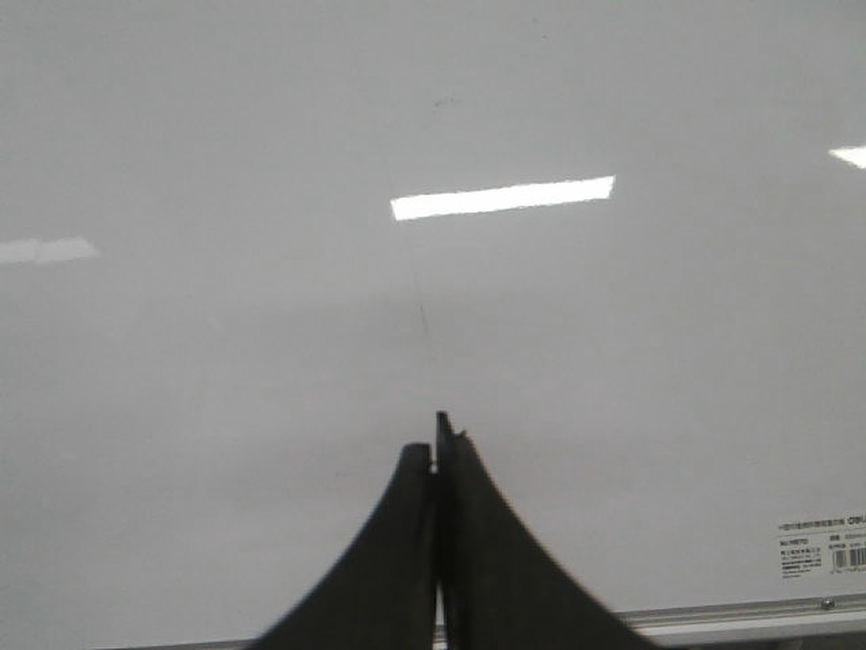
Operator: how much the gripper must go left-right, up-down and front-back for touching the small printed label? (in cm) Answer in a sentence.
Robot: Travel 17.9 centimetres to the right, 14.2 centimetres down and 15.5 centimetres forward.
Operator: I want to know how far the whiteboard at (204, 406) is from the camera. (in cm) Tell me briefly.
Robot: I'd say 32.0 centimetres.
Operator: Where does the whiteboard sit, left or right, with respect to the gripper? Tell me briefly.
Robot: It's left for the whiteboard.
